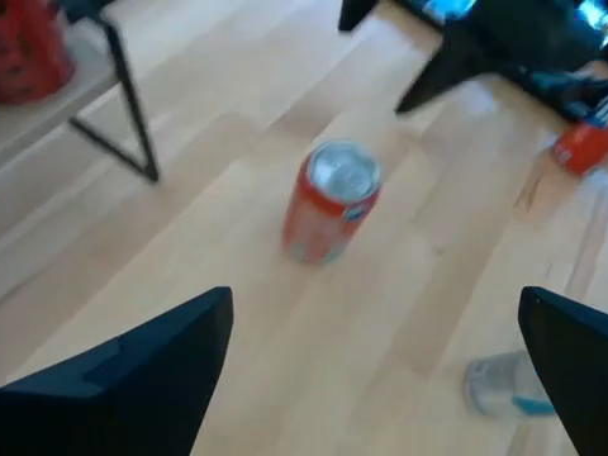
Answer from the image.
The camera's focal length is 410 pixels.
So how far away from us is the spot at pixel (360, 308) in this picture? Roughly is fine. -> 39 centimetres from the camera.
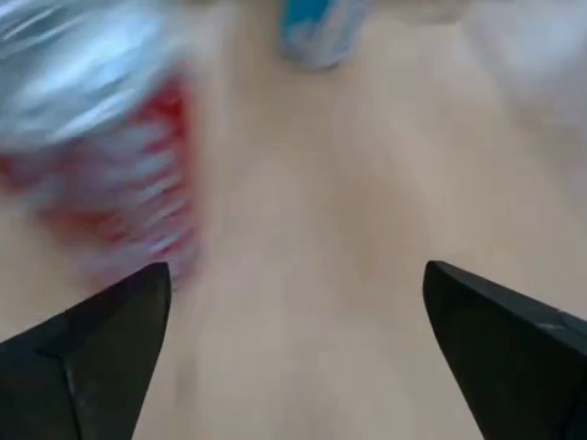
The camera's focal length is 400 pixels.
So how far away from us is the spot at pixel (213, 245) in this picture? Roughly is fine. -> 21 centimetres from the camera.
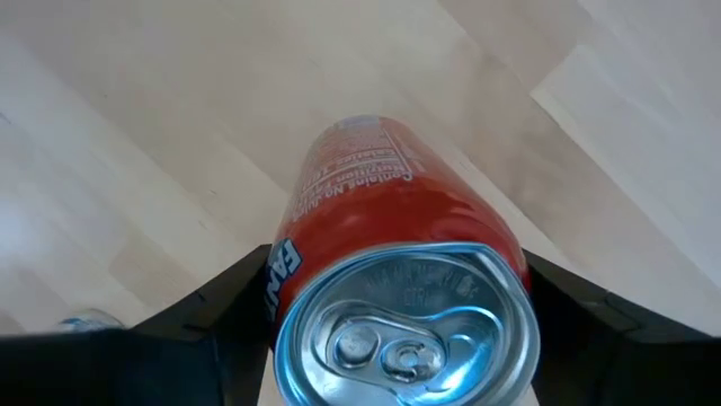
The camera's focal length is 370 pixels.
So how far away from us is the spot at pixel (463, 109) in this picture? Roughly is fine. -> 21 centimetres from the camera.
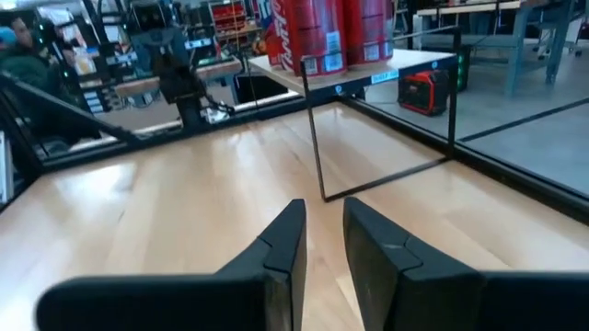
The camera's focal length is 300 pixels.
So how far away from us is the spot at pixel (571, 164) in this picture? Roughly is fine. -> 189 centimetres from the camera.
